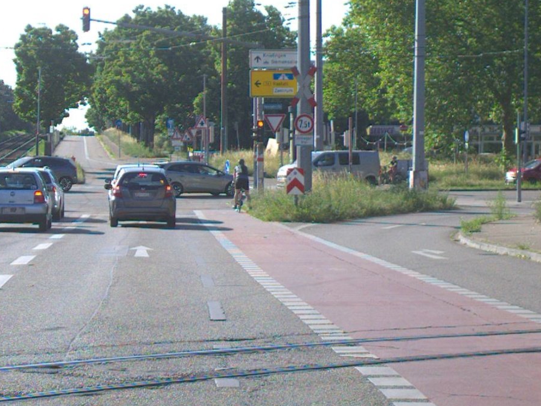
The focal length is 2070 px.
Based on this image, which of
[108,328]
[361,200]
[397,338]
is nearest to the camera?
[397,338]

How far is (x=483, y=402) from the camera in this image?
507 inches

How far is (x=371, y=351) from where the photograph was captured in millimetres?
16145

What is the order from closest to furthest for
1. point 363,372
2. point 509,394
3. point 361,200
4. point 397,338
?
point 509,394, point 363,372, point 397,338, point 361,200

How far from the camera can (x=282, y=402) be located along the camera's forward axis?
1280 cm

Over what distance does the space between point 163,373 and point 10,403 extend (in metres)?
2.11

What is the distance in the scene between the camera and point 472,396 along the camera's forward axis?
13.3 metres

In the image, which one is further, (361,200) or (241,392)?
(361,200)

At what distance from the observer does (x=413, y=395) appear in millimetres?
13199

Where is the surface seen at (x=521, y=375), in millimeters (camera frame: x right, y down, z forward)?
(1754, 1197, 14605)

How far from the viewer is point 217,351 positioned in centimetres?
1602

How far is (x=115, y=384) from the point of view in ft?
44.9

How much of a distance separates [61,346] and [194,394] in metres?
3.49

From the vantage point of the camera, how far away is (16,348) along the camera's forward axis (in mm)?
16460

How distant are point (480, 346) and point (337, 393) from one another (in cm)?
378

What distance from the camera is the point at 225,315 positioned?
795 inches

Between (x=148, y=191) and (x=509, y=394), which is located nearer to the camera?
(x=509, y=394)

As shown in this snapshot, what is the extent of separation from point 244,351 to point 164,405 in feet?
11.6

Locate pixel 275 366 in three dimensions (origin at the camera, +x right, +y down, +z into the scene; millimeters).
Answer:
(31, 1165, 14919)

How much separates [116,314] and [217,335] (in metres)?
2.96

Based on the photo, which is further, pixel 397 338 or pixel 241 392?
pixel 397 338

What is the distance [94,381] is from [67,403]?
1.21 m

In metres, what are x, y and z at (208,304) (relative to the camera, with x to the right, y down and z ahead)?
(-0.65, 1.06, 21.71)
